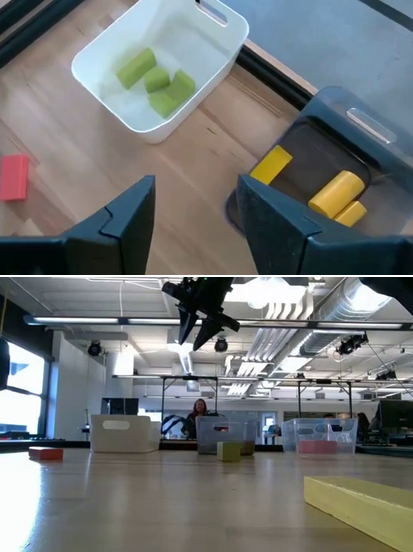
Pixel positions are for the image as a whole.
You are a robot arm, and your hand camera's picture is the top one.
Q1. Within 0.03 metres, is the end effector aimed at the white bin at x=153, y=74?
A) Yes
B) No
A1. B) No

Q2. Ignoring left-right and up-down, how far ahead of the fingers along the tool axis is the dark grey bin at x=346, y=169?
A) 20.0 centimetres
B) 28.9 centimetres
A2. A) 20.0 centimetres

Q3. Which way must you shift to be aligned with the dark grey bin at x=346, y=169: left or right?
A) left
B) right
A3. B) right

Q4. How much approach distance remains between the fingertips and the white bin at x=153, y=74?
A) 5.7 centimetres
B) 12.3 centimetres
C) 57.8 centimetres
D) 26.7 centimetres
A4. D) 26.7 centimetres

